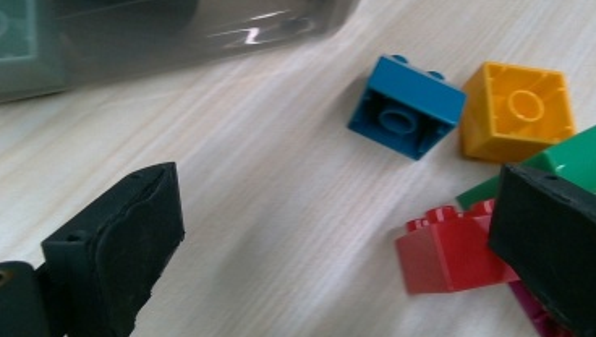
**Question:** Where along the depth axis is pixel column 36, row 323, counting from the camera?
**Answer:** 5.0 centimeters

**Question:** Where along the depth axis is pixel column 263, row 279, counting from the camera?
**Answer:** 12.1 centimeters

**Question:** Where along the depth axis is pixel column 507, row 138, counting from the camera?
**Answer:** 12.0 centimeters

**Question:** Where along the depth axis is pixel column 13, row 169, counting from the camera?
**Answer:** 12.7 centimeters

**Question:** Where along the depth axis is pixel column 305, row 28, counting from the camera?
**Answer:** 15.1 centimeters

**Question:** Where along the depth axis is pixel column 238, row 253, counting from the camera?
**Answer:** 12.3 centimeters

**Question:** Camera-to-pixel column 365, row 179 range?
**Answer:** 13.6 centimeters

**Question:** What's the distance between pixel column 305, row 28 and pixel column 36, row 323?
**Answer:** 13.6 centimeters

